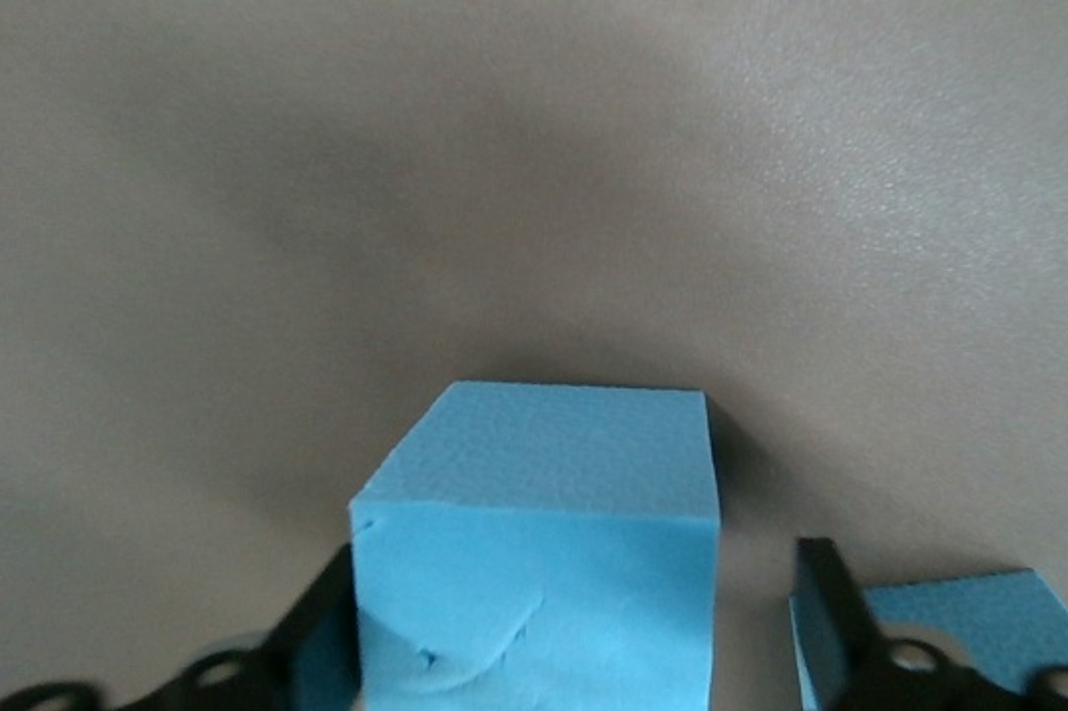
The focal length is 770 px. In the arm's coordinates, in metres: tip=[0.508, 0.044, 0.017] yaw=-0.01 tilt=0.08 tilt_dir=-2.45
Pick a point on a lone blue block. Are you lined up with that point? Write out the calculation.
Lone blue block: pixel (536, 574)
Going straight down, the gripper lands at: (589, 560)
Error right in the image ≈ -0.002 m
Error up in the image ≈ 0.021 m
Image right, in the arm's axes = (cos(yaw), sin(yaw)) = (cos(-0.01), sin(-0.01)) = (1.000, -0.010)
Image up, in the arm's axes = (-sin(yaw), cos(yaw)) = (0.010, 1.000)
Move = error right * image right + error up * image up = -0.002 * (1.000, -0.010) + 0.021 * (0.010, 1.000) = (-0.002, 0.021) m
Target = tip + move = (0.508, 0.044) + (-0.002, 0.021) = (0.506, 0.065) m
Distance to move = sqrt((-0.002)^2 + 0.021^2) = 0.021 m
Lined up (within 0.02 m)? 0.021 >= 0.02, so no
